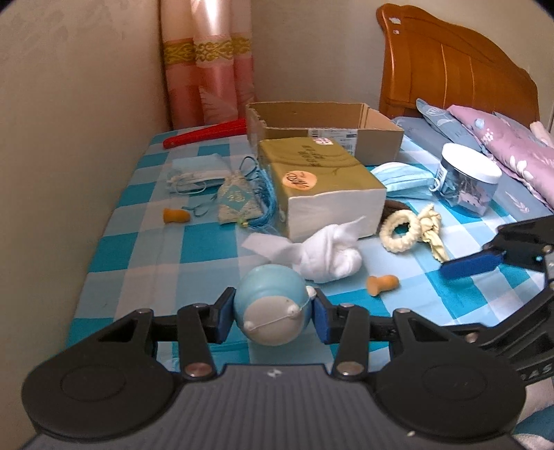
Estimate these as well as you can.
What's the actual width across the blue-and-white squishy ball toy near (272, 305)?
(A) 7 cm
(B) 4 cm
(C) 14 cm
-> B
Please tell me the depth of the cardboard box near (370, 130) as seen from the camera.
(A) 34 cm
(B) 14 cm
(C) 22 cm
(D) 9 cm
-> A
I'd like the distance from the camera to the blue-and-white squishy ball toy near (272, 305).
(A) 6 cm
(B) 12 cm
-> B
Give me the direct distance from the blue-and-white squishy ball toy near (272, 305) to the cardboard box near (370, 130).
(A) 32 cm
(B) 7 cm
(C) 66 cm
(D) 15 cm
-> A
